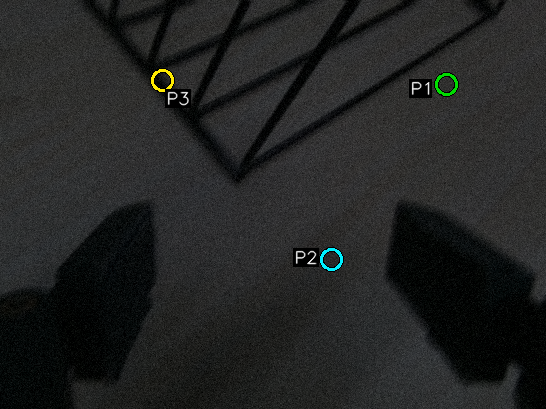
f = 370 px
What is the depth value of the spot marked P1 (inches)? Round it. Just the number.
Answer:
8
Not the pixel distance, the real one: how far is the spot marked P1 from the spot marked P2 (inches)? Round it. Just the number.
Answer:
5
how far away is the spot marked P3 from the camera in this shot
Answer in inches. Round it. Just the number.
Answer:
6
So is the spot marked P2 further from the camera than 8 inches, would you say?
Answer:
No
